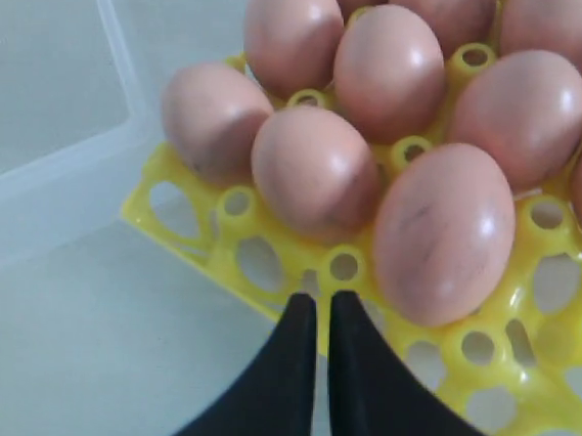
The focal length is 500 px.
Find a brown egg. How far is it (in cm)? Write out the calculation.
Location: (390, 72)
Endpoints: (360, 16), (418, 131)
Size in the image = √((418 - 360)² + (131 - 16)²) = 129 px
Physical size ≈ 4.7 cm
Depth = focal length · physical size / size in the image = 500 · 4.7 / 129 = 18.2 cm
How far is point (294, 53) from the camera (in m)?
0.193
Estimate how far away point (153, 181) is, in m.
0.209
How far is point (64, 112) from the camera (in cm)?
28.1
